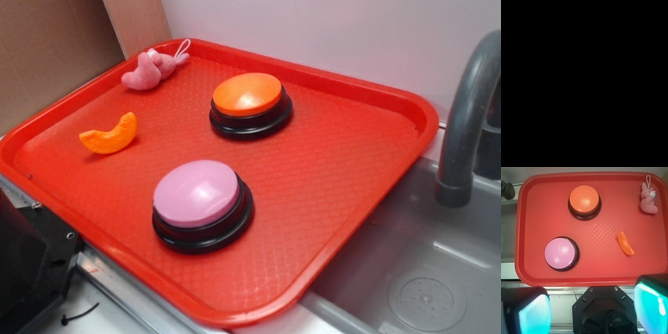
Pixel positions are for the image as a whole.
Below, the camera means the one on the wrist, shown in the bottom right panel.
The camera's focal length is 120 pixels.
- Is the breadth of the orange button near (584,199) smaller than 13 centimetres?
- Yes
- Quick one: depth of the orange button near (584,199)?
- 27.2 centimetres
